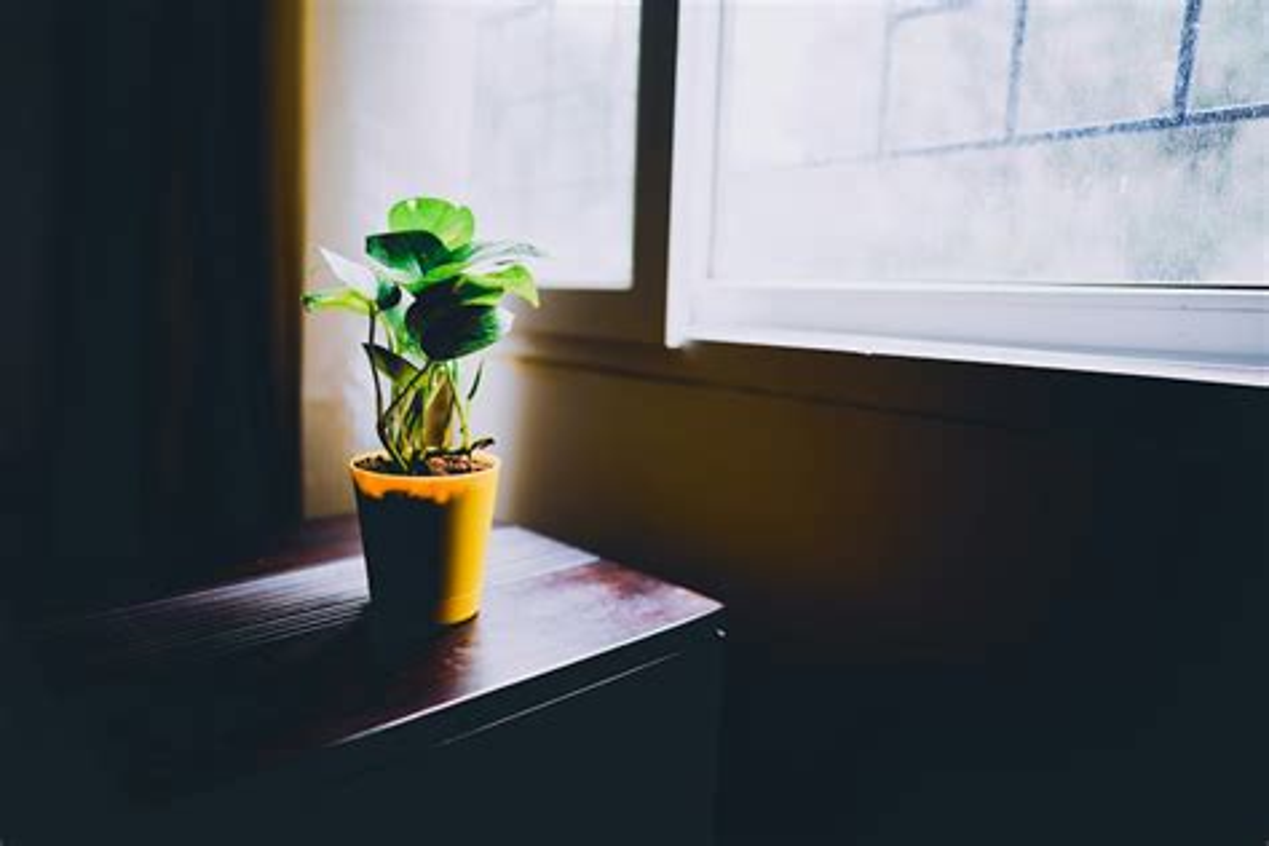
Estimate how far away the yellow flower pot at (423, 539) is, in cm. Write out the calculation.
Opposite edges: (425, 474), (426, 624)
Physical size ≈ 13.8 cm
Size in pixels = √((426 - 425)² + (624 - 474)²) = 150 px
Focal length ≈ 790 px
Depth = focal length · physical size / size in pixels = 790 · 13.8 / 150 = 72.7 cm
